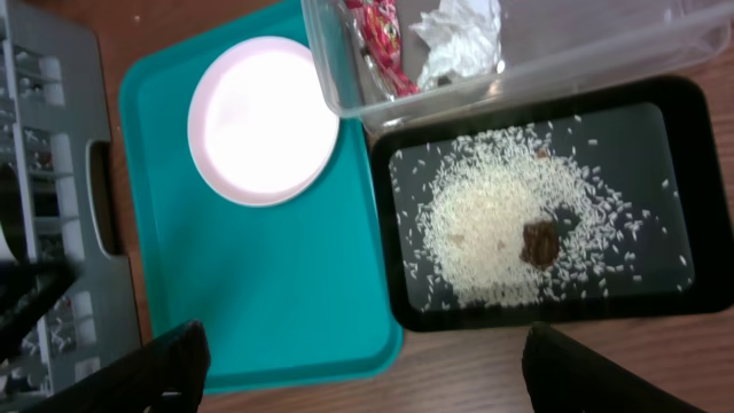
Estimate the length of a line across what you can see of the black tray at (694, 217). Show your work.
True size ≈ 19.6 cm
Opposite edges: (538, 103), (569, 320)
Size in the image = √((569 − 538)² + (320 − 103)²) = 219 px
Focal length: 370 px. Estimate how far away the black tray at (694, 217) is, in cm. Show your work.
Depth = focal length × true size / size in the image = 370 × 19.6 / 219 = 33.1 cm
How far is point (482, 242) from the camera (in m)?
0.355
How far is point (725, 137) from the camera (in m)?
0.310
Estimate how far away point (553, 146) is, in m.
0.343
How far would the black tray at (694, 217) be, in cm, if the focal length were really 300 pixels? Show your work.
Depth = focal length × true size / size in the image = 300 × 19.6 / 219 = 26.8 cm
